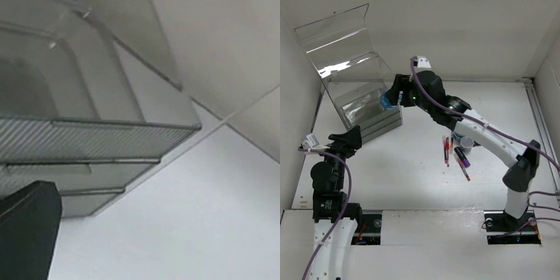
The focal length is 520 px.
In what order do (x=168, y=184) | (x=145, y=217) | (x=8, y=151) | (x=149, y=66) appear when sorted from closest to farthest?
(x=8, y=151)
(x=149, y=66)
(x=145, y=217)
(x=168, y=184)

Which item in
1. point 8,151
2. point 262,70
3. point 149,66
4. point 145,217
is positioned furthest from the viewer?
point 262,70

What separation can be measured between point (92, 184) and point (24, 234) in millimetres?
302

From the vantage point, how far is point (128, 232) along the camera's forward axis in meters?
0.538

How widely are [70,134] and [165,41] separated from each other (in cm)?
15.9

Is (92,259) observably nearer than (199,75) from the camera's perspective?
Yes

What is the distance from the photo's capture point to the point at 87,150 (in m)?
0.361

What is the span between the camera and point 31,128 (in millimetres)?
301

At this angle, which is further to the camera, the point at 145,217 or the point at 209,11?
the point at 209,11

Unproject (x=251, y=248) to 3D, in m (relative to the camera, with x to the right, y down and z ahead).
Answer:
(0.149, 0.144, 0.674)

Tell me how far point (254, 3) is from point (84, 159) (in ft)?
1.306

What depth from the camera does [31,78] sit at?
0.539 metres

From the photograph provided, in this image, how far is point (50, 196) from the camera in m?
0.146

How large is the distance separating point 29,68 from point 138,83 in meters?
0.130

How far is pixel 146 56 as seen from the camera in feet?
1.512

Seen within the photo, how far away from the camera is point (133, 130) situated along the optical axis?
366 millimetres

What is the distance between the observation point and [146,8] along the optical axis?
1.510 feet

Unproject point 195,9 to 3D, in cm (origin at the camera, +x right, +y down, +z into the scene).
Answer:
(7.4, -17.4, 68.1)

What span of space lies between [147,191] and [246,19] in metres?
0.274

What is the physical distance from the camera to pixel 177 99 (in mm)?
436

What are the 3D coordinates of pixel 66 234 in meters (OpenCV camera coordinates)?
(-0.066, 0.086, 0.484)

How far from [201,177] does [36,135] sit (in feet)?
1.315

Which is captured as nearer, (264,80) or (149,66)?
(149,66)
